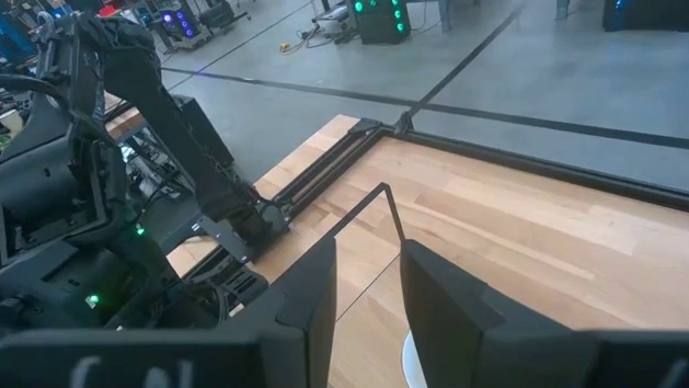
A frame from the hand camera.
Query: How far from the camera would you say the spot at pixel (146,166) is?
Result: about 271.4 centimetres
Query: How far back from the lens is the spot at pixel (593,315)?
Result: about 41.0 centimetres
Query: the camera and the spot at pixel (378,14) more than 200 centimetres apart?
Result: yep
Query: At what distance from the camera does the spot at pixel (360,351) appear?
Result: about 44.1 centimetres
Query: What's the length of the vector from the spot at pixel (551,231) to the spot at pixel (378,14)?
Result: about 427.8 centimetres
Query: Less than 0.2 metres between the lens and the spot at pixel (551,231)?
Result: nope
